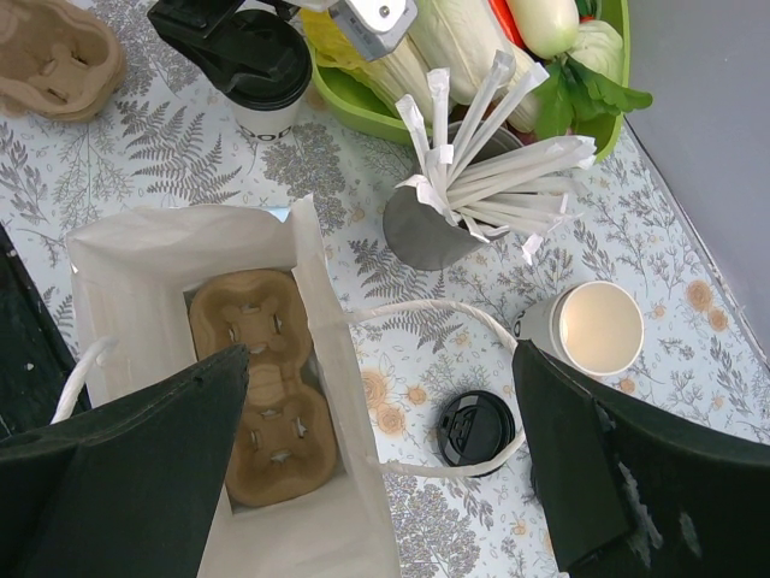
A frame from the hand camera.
Give the distance from the end effector fingertips to the black lid seen at (x=477, y=426). [cm]

40.6 cm

